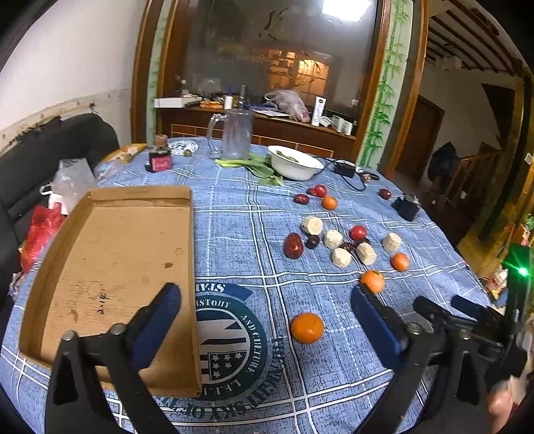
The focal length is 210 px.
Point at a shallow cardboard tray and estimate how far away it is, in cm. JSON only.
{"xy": [117, 254], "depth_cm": 22.2}
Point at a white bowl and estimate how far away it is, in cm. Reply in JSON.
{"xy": [295, 164], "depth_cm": 45.2}
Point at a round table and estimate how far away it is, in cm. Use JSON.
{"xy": [234, 214], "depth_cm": 35.1}
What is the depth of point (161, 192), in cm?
31.3
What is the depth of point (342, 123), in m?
0.922
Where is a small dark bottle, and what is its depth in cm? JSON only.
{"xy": [159, 157], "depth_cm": 41.6}
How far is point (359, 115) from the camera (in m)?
0.926
